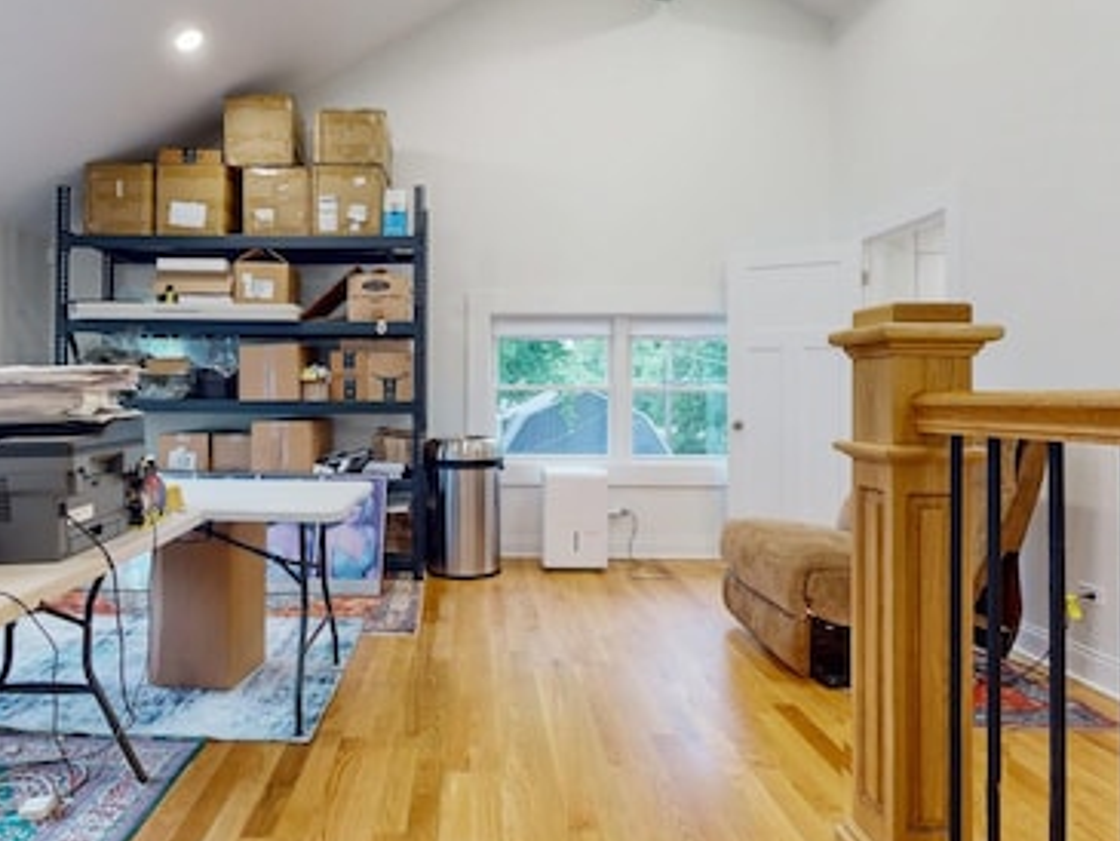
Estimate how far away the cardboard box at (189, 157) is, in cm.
453.1
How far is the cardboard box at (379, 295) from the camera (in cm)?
452.3
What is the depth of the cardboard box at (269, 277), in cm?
446.9
